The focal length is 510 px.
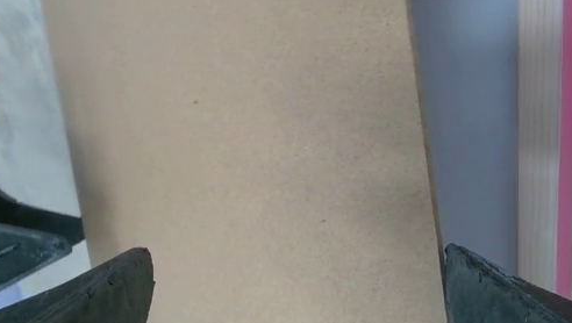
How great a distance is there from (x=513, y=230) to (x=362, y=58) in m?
0.116

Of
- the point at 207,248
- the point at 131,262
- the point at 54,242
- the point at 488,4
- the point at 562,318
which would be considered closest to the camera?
the point at 562,318

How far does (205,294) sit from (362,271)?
0.140 meters

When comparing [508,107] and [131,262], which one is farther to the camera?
[508,107]

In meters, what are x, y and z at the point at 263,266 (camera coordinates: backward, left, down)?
(-0.230, 0.010, 0.048)

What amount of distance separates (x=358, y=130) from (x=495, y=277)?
6.5 centimetres

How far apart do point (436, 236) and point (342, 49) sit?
6.3 centimetres

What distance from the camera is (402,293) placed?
0.165m

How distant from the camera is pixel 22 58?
1.755 ft

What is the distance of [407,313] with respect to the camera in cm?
16.6

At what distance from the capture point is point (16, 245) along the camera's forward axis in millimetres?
374

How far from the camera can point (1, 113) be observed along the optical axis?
63.6 centimetres

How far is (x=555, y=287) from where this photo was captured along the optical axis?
0.680 ft

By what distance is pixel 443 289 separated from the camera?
152 millimetres

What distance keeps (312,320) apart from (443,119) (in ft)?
0.340

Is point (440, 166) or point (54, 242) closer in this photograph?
point (440, 166)

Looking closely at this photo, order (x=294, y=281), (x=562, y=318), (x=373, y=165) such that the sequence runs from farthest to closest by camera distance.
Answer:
(x=294, y=281) > (x=373, y=165) > (x=562, y=318)

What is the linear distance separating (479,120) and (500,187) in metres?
0.030

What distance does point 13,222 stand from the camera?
46.3 cm

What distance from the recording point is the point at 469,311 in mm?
120

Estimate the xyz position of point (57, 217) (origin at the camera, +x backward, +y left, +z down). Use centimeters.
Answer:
(-47.1, 21.1, 5.2)

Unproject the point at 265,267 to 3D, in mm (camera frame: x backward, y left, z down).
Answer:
(-229, 9, 48)

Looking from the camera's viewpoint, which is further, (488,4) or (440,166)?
(440,166)
